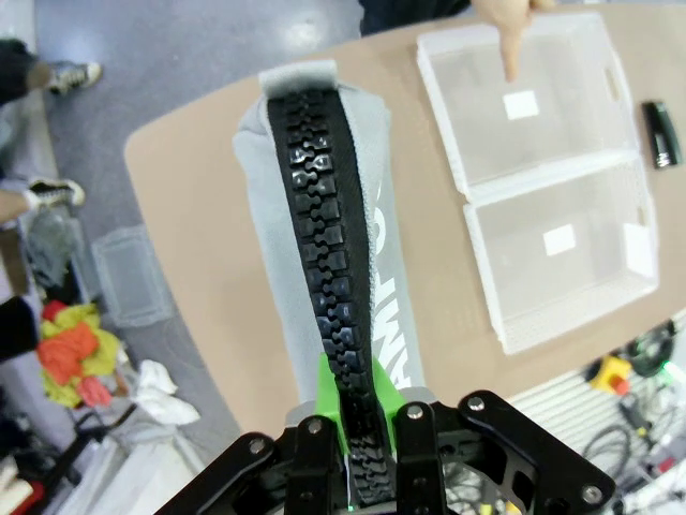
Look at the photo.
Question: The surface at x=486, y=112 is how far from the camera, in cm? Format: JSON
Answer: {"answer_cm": 48.3}

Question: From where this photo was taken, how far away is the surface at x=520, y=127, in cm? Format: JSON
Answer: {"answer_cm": 48.7}

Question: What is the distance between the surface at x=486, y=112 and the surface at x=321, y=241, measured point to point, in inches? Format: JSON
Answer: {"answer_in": 18.3}

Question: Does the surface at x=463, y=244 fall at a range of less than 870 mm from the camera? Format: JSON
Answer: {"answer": true}

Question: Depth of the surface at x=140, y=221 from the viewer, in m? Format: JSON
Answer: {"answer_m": 1.376}

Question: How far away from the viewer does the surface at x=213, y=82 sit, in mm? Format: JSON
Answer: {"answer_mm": 1268}

